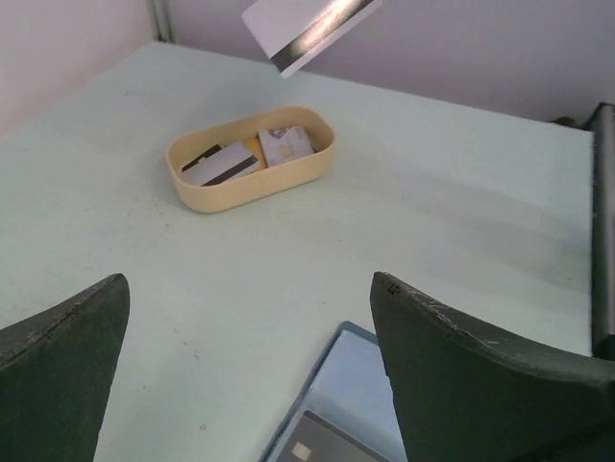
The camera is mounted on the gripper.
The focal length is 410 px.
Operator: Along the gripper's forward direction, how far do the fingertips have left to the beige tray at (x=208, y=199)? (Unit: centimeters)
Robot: 21.8 cm
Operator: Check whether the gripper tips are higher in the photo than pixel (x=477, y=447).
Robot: yes
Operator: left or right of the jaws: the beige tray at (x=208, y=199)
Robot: left
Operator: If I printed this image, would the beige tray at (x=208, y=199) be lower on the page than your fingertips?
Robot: no
